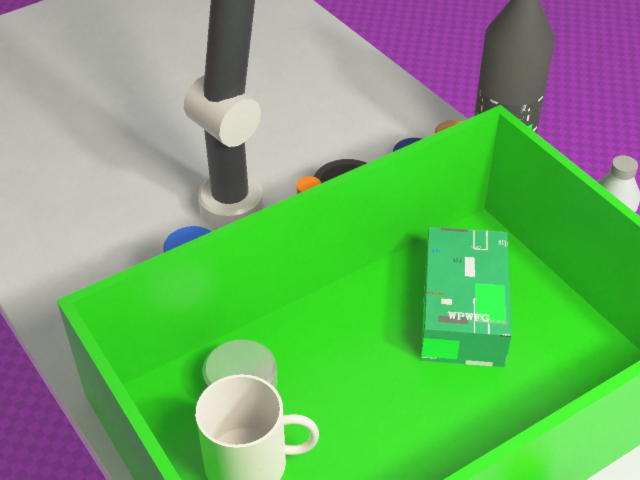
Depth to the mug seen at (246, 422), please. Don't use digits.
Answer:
one hundred eleven centimetres
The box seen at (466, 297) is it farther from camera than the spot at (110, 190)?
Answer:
no
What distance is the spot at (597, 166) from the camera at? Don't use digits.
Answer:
two hundred thirty-nine centimetres
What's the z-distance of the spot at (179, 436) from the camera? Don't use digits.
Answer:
one hundred eleven centimetres
